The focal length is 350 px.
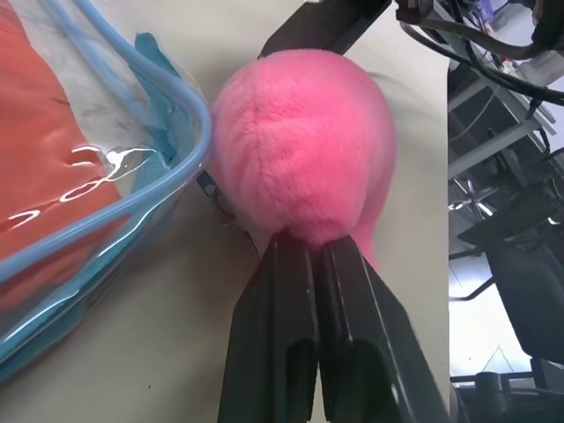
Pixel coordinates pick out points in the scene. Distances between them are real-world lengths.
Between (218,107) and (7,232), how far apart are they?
0.192ft

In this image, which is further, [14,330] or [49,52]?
[49,52]

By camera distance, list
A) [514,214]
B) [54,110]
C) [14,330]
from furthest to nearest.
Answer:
[514,214] > [54,110] > [14,330]

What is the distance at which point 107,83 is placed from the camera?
0.12 meters

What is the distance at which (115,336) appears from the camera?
8.7cm

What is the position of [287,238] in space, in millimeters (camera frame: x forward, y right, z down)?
(76, 1, 6)

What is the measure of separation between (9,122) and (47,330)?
0.177 feet

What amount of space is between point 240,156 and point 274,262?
1.10 inches

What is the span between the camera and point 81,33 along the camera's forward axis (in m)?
0.12

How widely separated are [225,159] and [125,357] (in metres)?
0.06

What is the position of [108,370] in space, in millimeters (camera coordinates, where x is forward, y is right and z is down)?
(83, -42, 38)

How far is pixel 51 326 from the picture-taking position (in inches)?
3.09

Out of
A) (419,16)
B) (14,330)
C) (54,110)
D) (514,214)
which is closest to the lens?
(14,330)

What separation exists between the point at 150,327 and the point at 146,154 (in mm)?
50

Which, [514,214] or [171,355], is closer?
[171,355]

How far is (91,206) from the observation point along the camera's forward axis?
0.09m

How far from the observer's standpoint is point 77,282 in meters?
0.08

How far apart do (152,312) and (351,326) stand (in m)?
0.06

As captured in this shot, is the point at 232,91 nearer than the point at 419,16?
Yes

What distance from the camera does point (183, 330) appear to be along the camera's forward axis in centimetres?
9.6

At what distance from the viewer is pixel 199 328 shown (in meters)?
0.10

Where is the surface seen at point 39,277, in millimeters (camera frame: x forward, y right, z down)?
(77, -54, 14)

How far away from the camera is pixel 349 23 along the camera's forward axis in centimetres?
15.7
